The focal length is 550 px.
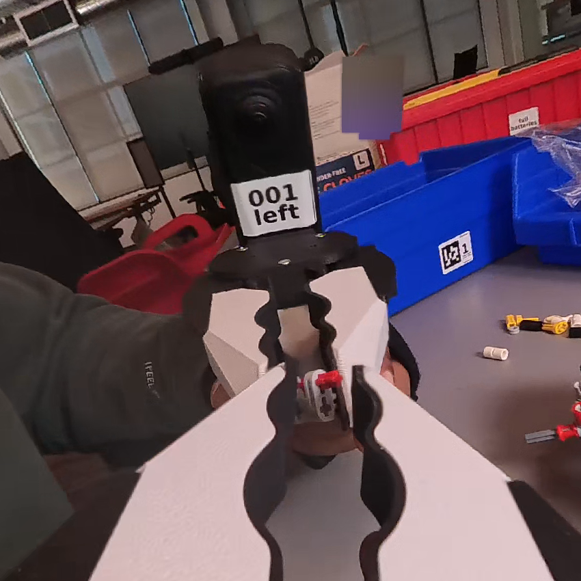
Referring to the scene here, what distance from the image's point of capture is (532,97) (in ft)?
2.641

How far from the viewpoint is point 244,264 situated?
266mm

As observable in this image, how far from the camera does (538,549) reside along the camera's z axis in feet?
0.236

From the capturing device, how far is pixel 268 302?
227 mm

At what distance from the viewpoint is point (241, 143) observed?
272mm

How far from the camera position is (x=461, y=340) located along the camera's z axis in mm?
435

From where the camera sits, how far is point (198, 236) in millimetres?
1362
